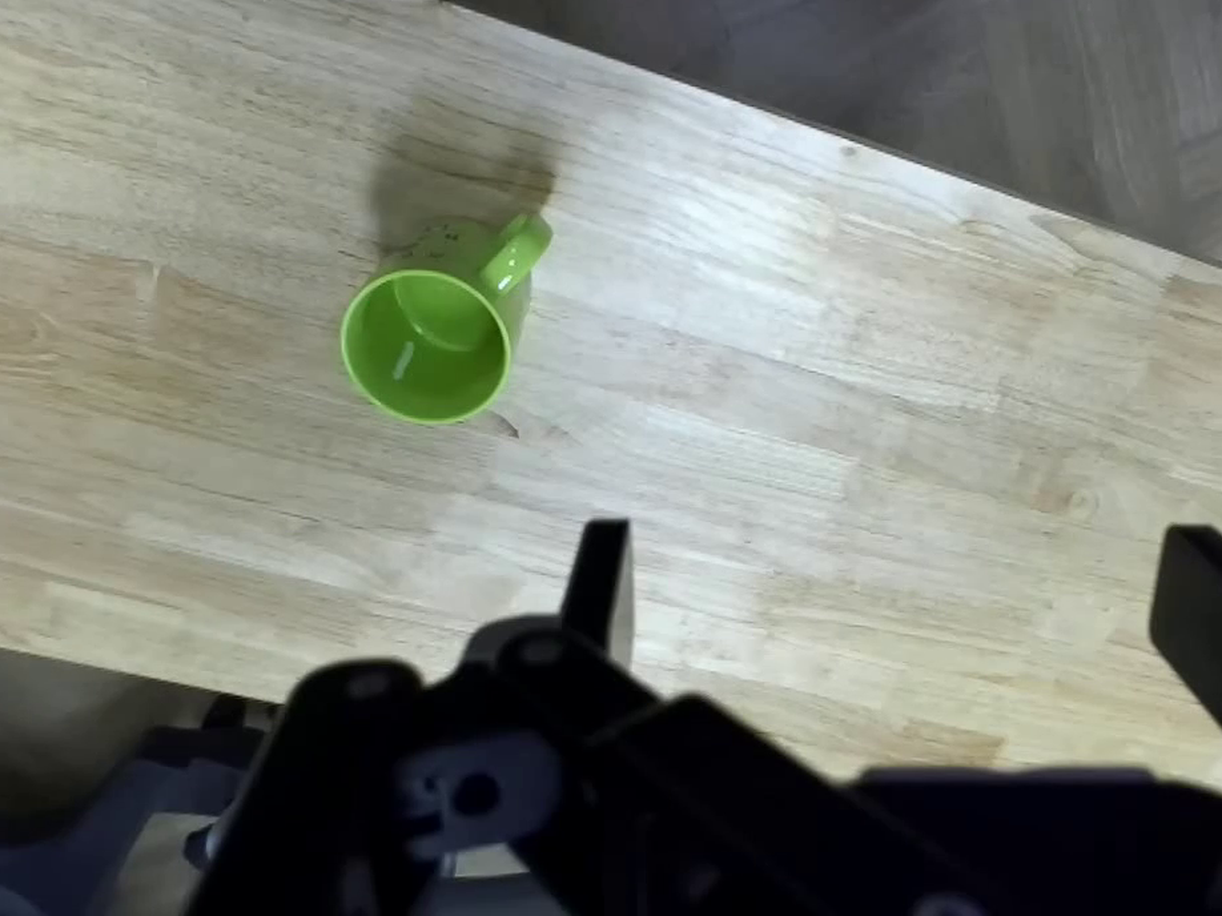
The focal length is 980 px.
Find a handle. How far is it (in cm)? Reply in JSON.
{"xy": [525, 238], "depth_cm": 49.9}
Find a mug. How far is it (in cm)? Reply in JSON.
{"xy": [429, 334], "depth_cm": 58.0}
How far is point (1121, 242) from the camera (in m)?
0.586
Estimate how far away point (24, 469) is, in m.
0.627
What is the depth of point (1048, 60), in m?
1.186
